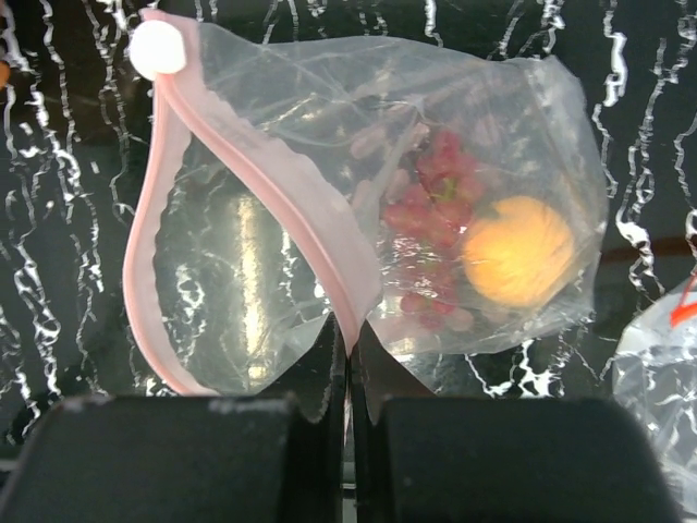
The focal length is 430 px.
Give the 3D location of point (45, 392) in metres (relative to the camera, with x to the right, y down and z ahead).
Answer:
(-0.320, 0.132, 0.439)

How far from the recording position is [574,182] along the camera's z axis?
0.346 metres

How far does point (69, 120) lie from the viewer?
0.371 m

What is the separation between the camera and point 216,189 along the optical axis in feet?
1.224

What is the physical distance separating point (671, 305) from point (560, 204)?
0.125 m

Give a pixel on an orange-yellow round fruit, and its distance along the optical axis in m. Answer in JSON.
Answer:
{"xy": [516, 251], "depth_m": 0.351}

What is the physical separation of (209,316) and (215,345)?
0.098 feet

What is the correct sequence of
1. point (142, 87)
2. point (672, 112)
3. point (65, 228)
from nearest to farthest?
1. point (672, 112)
2. point (142, 87)
3. point (65, 228)

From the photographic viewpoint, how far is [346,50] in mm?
339

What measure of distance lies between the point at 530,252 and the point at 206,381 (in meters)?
0.326

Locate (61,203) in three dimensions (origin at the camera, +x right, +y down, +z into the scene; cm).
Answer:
(-26.9, -5.8, 38.9)

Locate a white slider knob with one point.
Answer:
(158, 46)

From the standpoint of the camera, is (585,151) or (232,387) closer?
(585,151)

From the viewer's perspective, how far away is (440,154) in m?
0.347

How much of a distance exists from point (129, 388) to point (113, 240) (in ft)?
0.499

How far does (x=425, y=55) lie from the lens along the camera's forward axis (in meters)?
0.335

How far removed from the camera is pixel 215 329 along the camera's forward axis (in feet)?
1.335

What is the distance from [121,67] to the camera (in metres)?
0.356

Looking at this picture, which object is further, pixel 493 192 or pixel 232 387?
pixel 232 387

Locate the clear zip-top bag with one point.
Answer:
(261, 294)
